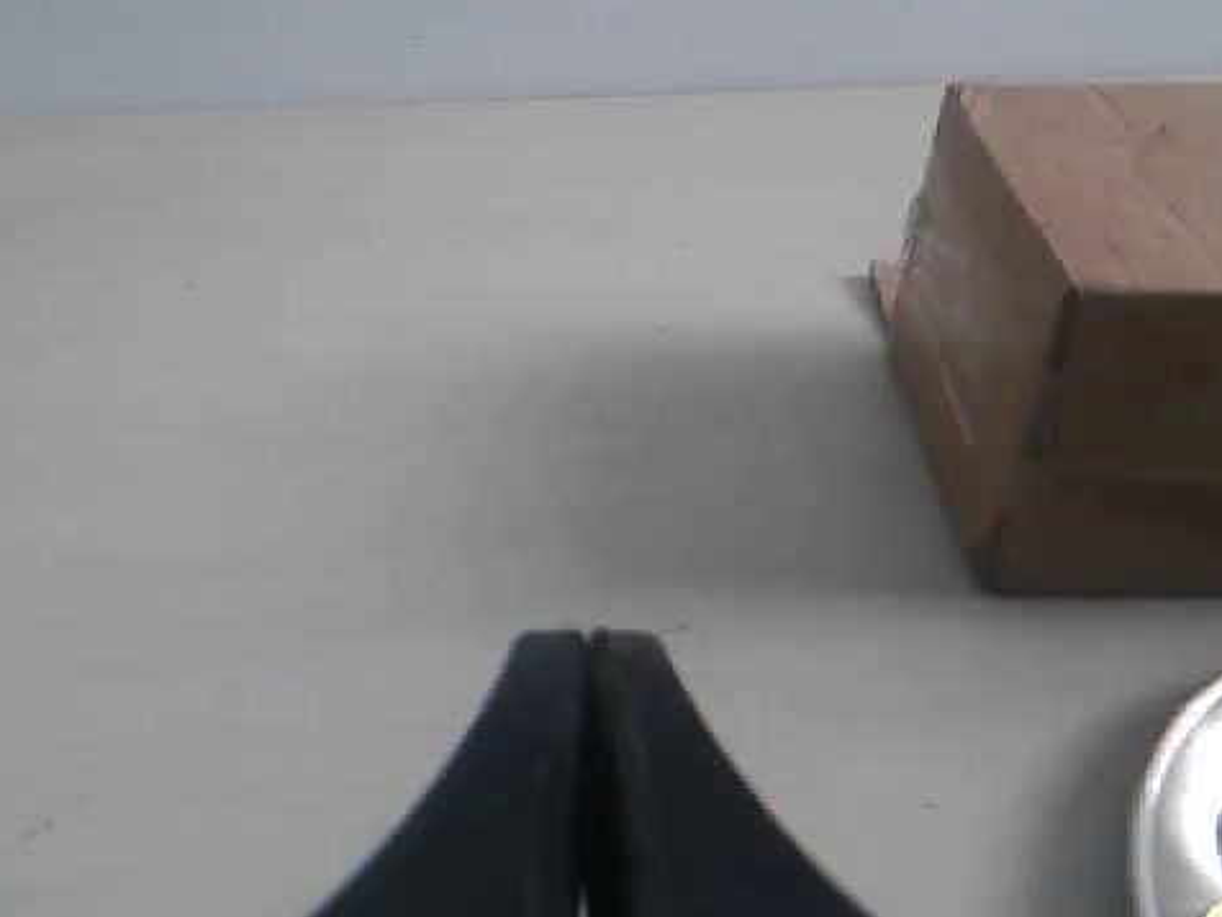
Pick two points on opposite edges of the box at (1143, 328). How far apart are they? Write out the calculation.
Physical size ~ 16.4 cm
Edge pixels: (1143, 83), (1143, 594)
Size in the image = 594 - 83 = 511 px
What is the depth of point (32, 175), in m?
0.612
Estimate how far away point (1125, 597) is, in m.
0.372
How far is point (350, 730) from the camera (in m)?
0.335
